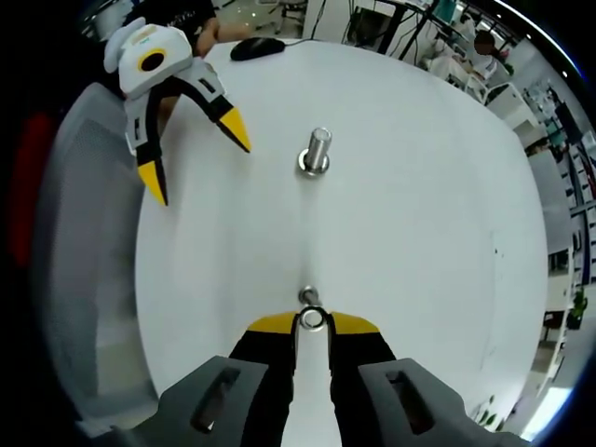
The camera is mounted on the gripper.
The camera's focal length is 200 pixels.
- estimated 3D distance, the small washer located at (314, 319) to the spot at (167, 230): 19.4cm
- the small washer located at (314, 319) depth from viewpoint: 12.6cm
- distance from the small bolt located at (307, 296) to the spot at (244, 163): 16.8cm
- depth of the spot at (467, 281): 22.5cm
- depth of the spot at (244, 163): 22.1cm
- the small bolt located at (307, 296) distance to camera: 19.2cm
